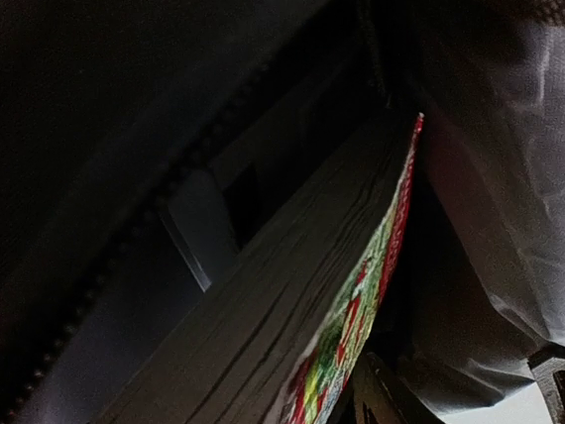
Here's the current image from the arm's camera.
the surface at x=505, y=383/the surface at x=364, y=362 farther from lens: surface at x=505, y=383
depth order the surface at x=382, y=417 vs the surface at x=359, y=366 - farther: surface at x=359, y=366
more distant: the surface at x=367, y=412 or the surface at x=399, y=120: surface at x=399, y=120
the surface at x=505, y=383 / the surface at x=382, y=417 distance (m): 0.118
